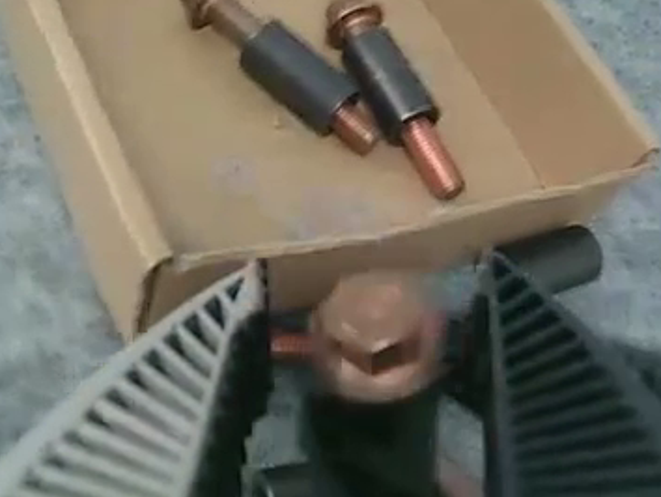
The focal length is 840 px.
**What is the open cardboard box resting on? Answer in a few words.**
A grey surface

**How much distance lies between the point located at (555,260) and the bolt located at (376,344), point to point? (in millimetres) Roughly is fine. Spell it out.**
one hundred twelve millimetres

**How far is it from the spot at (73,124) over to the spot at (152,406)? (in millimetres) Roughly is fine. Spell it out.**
ninety-six millimetres

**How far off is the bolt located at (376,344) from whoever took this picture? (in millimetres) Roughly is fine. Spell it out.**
one hundred twenty-two millimetres

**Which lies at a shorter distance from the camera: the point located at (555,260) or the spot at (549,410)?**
the spot at (549,410)

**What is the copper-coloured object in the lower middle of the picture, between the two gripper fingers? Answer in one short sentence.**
It is a bolt.

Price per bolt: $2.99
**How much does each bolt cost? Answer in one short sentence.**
Each bolt costs $2.99.

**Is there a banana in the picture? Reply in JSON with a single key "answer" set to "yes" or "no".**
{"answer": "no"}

